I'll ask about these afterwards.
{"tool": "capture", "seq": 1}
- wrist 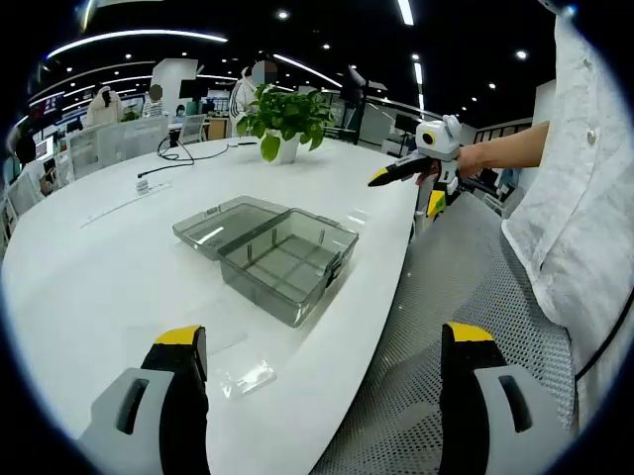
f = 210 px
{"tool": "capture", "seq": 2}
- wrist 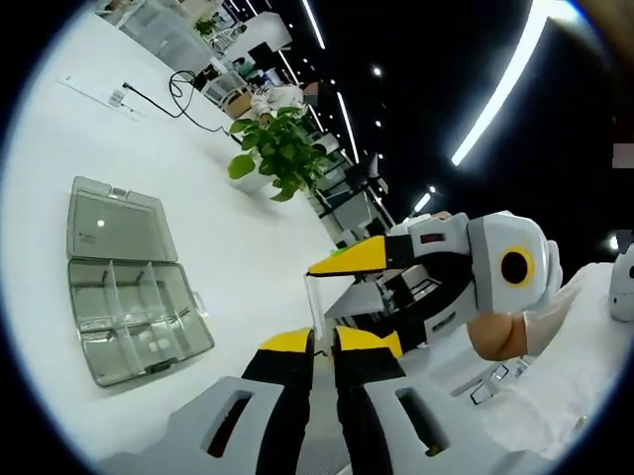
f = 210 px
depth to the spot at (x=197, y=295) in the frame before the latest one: 8 inches.
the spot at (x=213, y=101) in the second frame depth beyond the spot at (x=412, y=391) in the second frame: 82 inches.
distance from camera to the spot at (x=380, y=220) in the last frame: 228 inches.
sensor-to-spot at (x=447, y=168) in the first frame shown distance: 12 inches.
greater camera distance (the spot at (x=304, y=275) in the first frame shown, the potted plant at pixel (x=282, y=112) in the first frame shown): The potted plant at pixel (x=282, y=112) in the first frame shown.
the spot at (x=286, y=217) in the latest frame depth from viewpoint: 39 inches.
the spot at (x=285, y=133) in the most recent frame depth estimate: 24 inches.
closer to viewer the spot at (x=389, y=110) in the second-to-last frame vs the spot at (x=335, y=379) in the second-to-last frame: The spot at (x=335, y=379) in the second-to-last frame.
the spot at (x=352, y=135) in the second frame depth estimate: 210 inches.
